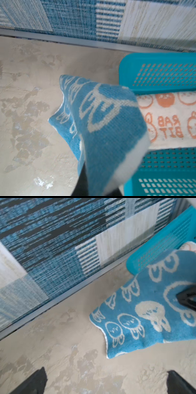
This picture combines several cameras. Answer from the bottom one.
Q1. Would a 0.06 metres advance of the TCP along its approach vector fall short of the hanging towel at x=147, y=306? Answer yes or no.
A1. yes

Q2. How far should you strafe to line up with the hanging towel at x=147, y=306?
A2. 0.066 metres right

